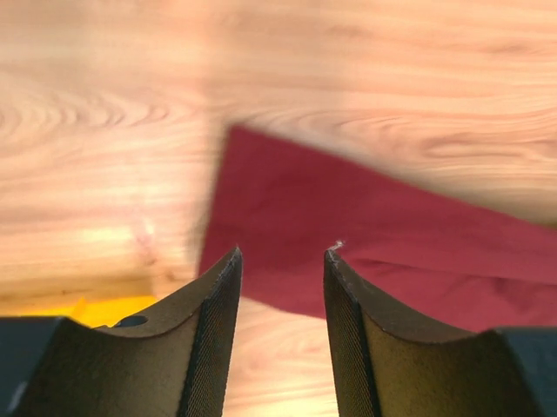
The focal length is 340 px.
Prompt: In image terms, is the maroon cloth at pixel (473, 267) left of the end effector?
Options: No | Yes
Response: No

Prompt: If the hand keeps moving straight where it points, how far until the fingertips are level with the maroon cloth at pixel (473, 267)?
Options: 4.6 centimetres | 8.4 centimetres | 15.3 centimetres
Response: 8.4 centimetres

